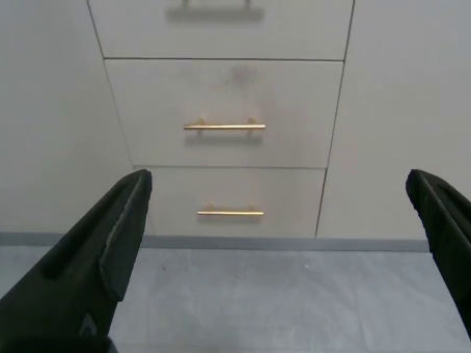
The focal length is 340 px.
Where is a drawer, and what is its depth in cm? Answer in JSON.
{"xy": [165, 29], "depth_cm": 53.9}
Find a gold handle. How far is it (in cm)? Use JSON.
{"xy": [199, 126], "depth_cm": 63.7}
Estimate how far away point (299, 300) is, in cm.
85.1
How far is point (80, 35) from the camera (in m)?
0.554
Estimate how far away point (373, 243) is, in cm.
95.2
